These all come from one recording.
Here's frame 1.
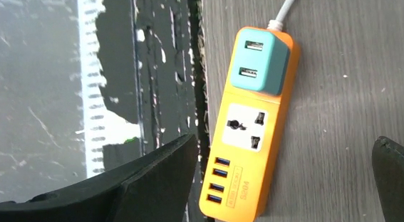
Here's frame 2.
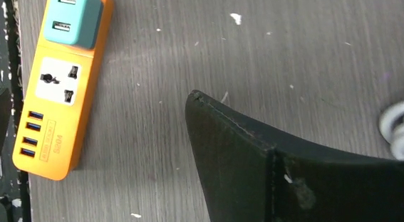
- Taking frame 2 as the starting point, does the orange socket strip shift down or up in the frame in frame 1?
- Down.
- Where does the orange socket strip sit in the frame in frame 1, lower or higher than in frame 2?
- Lower.
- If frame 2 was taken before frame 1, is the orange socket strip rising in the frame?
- No.
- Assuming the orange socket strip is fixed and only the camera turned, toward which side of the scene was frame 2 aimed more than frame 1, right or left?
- Right.
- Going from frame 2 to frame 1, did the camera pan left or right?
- Left.
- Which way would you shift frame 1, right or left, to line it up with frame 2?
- Left.
